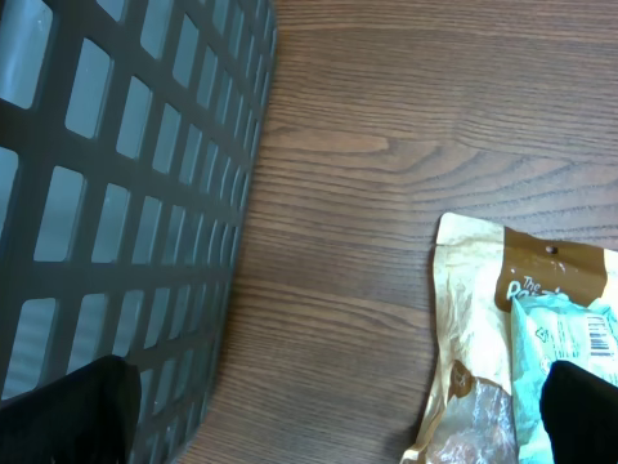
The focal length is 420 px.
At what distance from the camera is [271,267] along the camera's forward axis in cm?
32.4

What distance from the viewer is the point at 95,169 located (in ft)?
0.41

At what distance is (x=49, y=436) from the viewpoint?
7.2cm

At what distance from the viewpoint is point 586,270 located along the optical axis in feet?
0.87

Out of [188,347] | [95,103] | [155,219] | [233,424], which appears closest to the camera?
[95,103]

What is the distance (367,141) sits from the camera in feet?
1.04

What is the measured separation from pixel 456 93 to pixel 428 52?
0.04 meters

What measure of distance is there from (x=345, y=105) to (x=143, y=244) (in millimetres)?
213

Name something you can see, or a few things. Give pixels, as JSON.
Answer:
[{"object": "dark mesh plastic basket", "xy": [75, 193]}]

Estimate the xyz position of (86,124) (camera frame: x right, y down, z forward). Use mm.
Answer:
(-61, -30, 119)

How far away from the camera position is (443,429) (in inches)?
9.91

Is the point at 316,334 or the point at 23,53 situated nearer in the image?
the point at 23,53

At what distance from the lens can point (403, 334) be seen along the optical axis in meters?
0.30

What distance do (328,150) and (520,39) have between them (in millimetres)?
165

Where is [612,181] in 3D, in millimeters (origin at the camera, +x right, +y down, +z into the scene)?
(213, -36, 279)

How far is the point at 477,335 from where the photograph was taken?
0.829 ft

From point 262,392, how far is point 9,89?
0.27 m

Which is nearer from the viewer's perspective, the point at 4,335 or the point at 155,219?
the point at 4,335
